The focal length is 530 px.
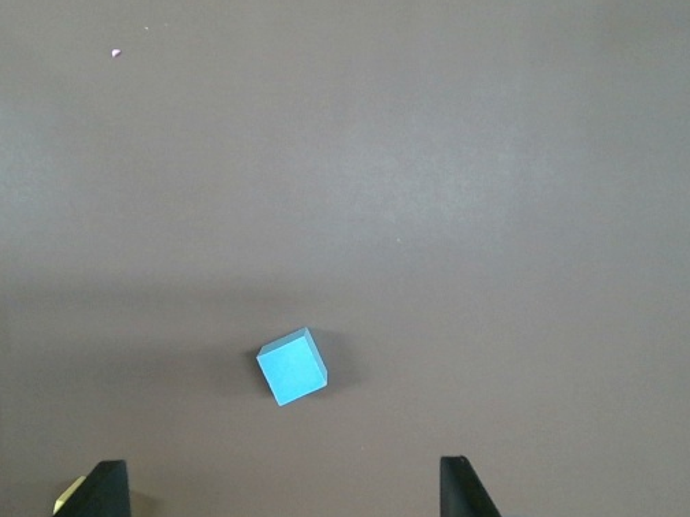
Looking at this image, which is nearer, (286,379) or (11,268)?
(286,379)

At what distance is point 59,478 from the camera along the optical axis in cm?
63.5

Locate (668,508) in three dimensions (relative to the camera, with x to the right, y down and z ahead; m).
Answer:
(0.401, 0.310, 0.663)

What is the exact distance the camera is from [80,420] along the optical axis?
24.87 inches

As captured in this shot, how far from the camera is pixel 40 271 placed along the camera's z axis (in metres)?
0.620

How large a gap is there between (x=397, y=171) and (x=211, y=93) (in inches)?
9.29

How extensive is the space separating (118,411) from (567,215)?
59.1cm

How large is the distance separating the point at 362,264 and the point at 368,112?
17.8cm

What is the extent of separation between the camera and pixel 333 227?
629mm

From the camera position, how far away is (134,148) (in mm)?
615

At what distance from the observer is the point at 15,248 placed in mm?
617

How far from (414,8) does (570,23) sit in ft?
0.594

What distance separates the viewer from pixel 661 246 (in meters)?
0.643

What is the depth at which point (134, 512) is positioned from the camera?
0.641 meters

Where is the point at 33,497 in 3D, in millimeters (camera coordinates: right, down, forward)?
(-391, 300, 635)

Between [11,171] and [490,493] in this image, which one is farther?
[490,493]

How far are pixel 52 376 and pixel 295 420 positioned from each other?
302 millimetres

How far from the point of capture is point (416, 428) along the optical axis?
647mm

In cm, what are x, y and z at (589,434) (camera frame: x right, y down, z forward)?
(29.9, 21.6, 65.4)

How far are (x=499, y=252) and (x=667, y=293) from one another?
0.209 m
